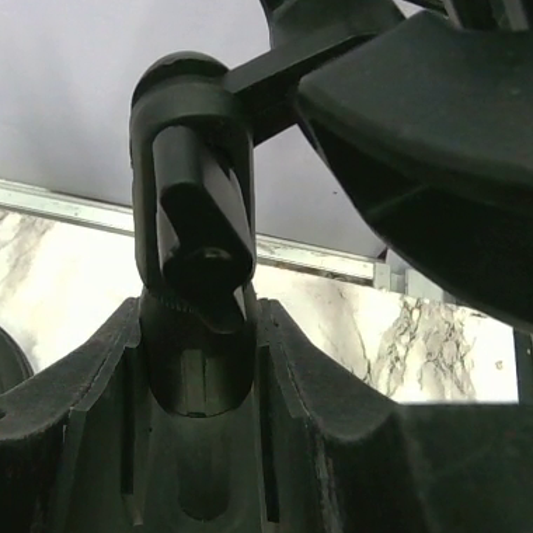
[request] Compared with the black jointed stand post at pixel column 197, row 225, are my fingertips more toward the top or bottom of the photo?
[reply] bottom
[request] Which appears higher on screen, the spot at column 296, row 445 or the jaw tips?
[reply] the jaw tips
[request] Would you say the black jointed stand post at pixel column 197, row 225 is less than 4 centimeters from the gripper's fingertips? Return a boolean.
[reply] false
